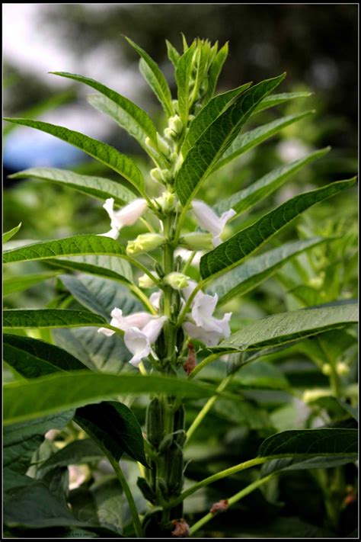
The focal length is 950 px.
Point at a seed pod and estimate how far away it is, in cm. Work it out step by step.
Location: (154, 422)
Edge pixels: (154, 397), (154, 447)
Size in pixels = 447 - 397 = 50 px
Actual size ≈ 2.6 cm
Depth = focal length × actual size / size in pixels = 950 × 2.6 / 50 = 49.4 cm
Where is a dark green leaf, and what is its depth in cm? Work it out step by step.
Location: (263, 229)
Edge pixels: (201, 271), (355, 177)
Size in pixels = √((355 - 201)² + (271 - 177)²) = 180 px
Actual size ≈ 9.0 cm
Depth = focal length × actual size / size in pixels = 950 × 9.0 / 180 = 47.5 cm
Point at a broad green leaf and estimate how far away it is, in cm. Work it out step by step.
Location: (87, 392)
Edge pixels: (4, 399), (212, 387)
Size in pixels = √((212 - 4)² + (399 - 387)²) = 208 px
Actual size ≈ 8.1 cm
Depth = focal length × actual size / size in pixels = 950 × 8.1 / 208 = 37.0 cm
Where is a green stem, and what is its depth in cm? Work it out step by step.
Location: (217, 478)
Edge pixels: (167, 503), (269, 457)
Size in pixels = √((269 - 167)² + (503 - 457)²) = 112 px
Actual size ≈ 5.6 cm
Depth = focal length × actual size / size in pixels = 950 × 5.6 / 112 = 47.5 cm
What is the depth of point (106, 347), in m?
0.579
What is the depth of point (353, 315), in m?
0.429
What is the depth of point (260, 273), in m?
0.554
